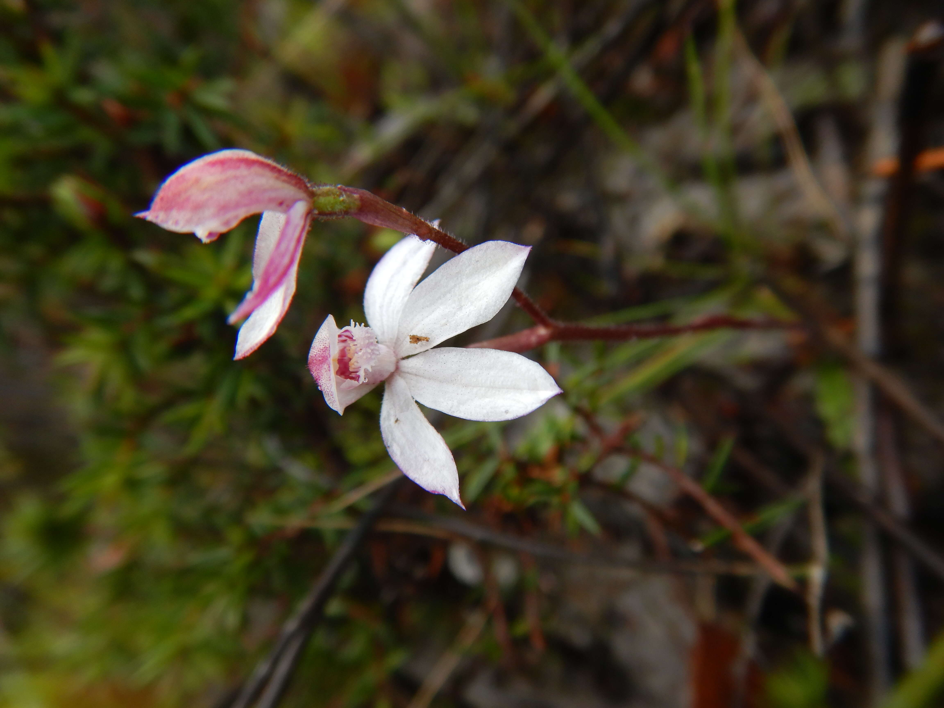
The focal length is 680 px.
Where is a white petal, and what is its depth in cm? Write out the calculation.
Position in the image: (477, 382)
Edge pixels: (397, 373), (560, 392)
Apparent size = √((560 - 397)² + (392 - 373)²) = 164 px
Real size ≈ 1.1 cm
Distance from the camera = focal length × real size / apparent size = 680 × 1.1 / 164 = 4.6 cm
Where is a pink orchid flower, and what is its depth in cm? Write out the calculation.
Position in the image: (425, 364)
Edge pixels: (400, 468), (461, 253)
Apparent size = √((461 - 400)² + (468 - 253)²) = 223 px
Real size ≈ 1.6 cm
Distance from the camera = focal length × real size / apparent size = 680 × 1.6 / 223 = 4.9 cm
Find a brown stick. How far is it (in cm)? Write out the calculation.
Position in the image: (722, 519)
Edge pixels: (624, 447), (796, 587)
Apparent size = √((796 - 624)² + (587 - 447)²) = 222 px
Real size ≈ 2.2 cm
Distance from the camera = focal length × real size / apparent size = 680 × 2.2 / 222 = 6.7 cm
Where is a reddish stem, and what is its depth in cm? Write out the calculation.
Position in the image: (546, 325)
Edge pixels: (345, 211), (795, 325)
Apparent size = √((795 - 345)² + (325 - 211)²) = 464 px
Real size ≈ 3.7 cm
Distance from the camera = focal length × real size / apparent size = 680 × 3.7 / 464 = 5.4 cm
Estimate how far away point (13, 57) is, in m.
0.081
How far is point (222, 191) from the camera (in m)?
0.040
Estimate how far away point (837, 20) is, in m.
0.096
